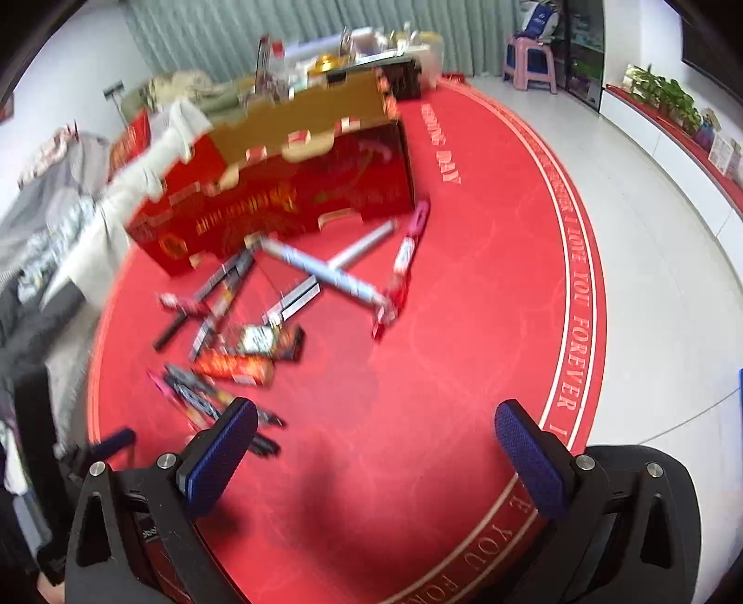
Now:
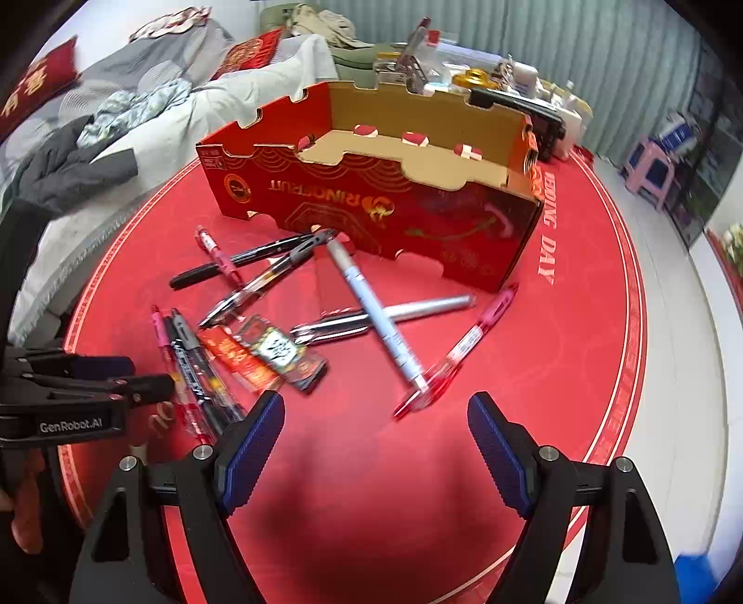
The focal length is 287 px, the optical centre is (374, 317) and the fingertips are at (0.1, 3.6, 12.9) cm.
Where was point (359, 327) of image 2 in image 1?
[315, 290]
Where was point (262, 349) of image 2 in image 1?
[246, 348]
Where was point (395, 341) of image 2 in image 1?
[344, 280]
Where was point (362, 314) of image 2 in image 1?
[312, 280]
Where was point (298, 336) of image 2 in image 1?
[271, 323]
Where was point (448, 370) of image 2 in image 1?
[400, 281]
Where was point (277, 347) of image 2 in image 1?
[257, 340]
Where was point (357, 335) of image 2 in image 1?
[317, 297]
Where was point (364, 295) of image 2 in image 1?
[306, 264]
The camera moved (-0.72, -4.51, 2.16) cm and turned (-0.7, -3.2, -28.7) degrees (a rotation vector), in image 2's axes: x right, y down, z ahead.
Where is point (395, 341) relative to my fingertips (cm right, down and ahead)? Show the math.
Same point in image 1: (344, 280)
Lens distortion: small
Corrected for the turn = (344, 280) rotated by (0.7, 3.2, 28.7) degrees = (382, 271)
Parallax in y = 271 - 341 = -70 px
Pixels from centre = 271 - 317 = -46 px
Depth = (focal length · move down - pixels from centre · move ahead) / parallax = (287 · (-4.51) - (-46) · 2.16) / (-70) = (-1294.37 - (-99.36)) / (-70) = -1195.01 / (-70) = 17.1 cm
Right of the camera = (x - centre x) · depth / focal length = (395 - 374) · 17.1 / 287 = 1.3 cm
Down from the camera = (y - centre y) · depth / focal length = (341 - 317) · 17.1 / 287 = 1.4 cm
Offset = (right, down, depth) - fingertips = (1.3, 1.4, 17.1) - (0.1, 3.6, 12.9) = (1.2, -2.2, 4.2) cm
Between the fingers? no
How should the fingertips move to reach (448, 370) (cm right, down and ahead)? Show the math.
Same point in image 1: (400, 281)
Lens distortion: small
Corrected for the turn = (400, 281) rotated by (0.7, 3.2, 28.7) degrees = (431, 298)
Parallax in y = 298 - 370 = -72 px
Pixels from centre = 298 - 317 = -19 px
Depth = (focal length · move down - pixels from centre · move ahead) / parallax = (287 · (-4.51) - (-19) · 2.16) / (-72) = (-1294.37 - (-41.04)) / (-72) = -1253.33 / (-72) = 17.4 cm
Right of the camera ≈ 4.7 cm
Down from the camera ≈ 3.3 cm
Offset = (right, down, depth) - fingertips = (4.7, 3.3, 17.4) - (0.1, 3.6, 12.9) = (4.6, -0.3, 4.5) cm
Between the fingers? no
